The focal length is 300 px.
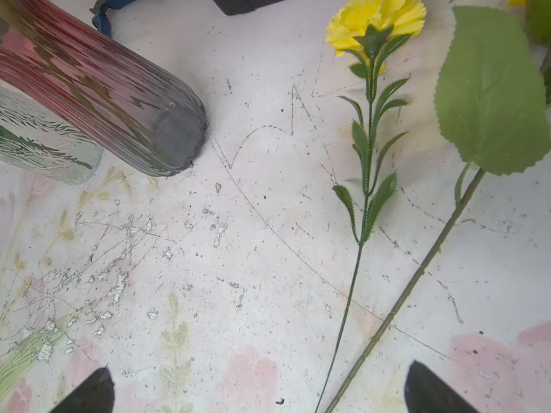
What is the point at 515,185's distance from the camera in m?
0.219

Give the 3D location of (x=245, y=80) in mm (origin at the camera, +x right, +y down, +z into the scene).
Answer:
(-34, -128, 331)

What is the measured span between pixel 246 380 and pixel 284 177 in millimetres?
174

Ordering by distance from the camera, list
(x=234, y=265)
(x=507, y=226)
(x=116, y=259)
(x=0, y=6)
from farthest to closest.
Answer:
(x=116, y=259) → (x=234, y=265) → (x=507, y=226) → (x=0, y=6)

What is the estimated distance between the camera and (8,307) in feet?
1.371

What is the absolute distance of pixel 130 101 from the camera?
0.251m

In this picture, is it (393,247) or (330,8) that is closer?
(393,247)

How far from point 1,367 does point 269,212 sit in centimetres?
44.9

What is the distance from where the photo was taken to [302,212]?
27.4 cm

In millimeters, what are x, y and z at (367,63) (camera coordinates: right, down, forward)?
(74, -109, 255)

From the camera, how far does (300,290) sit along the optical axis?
0.855 feet

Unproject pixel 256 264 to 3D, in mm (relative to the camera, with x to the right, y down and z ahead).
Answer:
(-19, 50, 281)

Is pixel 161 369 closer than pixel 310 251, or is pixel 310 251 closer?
pixel 310 251

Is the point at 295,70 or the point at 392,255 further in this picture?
the point at 295,70

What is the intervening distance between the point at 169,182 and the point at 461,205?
11.15 inches

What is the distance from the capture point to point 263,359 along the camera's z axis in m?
0.260

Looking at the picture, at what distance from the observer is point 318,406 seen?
0.761 feet

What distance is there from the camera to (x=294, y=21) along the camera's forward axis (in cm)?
32.1

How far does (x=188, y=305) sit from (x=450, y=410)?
264mm

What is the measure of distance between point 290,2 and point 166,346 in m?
0.364

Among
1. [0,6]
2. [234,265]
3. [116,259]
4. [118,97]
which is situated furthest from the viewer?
[116,259]

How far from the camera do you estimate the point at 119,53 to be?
24.2cm

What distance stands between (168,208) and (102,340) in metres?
0.164
